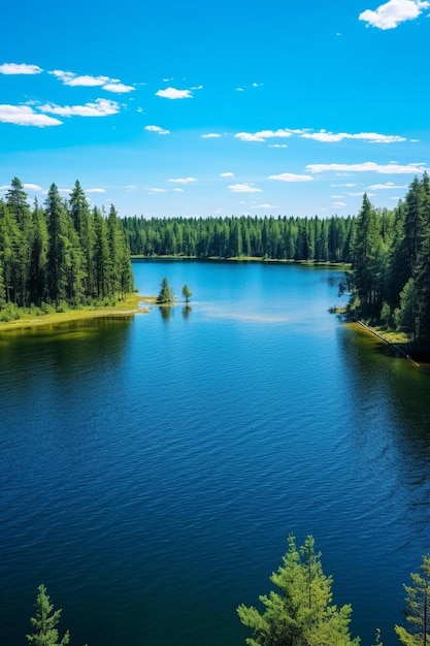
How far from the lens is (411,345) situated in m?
77.9

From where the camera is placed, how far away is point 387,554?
1165 inches

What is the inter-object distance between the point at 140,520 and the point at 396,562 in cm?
1364

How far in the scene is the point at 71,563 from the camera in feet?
93.9

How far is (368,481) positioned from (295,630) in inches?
854

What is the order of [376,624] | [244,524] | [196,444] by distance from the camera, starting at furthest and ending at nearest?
1. [196,444]
2. [244,524]
3. [376,624]

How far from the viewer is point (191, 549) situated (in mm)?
29953

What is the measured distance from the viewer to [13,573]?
2797 centimetres

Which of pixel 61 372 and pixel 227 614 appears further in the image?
pixel 61 372

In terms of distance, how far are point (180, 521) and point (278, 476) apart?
842 cm

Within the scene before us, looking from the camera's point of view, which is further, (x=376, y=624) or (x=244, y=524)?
(x=244, y=524)

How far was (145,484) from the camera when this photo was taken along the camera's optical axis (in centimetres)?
3709

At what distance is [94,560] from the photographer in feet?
94.8

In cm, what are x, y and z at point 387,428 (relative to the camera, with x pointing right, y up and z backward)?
(1407, -863, -4788)

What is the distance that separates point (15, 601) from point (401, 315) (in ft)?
199

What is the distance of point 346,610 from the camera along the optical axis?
1881 cm

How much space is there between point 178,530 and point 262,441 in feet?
46.9

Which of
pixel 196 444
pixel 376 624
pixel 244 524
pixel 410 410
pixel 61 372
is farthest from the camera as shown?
pixel 61 372

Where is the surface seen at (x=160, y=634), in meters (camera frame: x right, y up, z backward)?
(-2.23, -12.70, -23.94)

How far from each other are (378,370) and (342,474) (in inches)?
1145

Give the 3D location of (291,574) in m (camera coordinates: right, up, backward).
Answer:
(2.33, -7.67, -17.91)

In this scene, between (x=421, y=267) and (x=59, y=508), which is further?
(x=421, y=267)

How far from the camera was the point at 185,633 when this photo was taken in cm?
2402
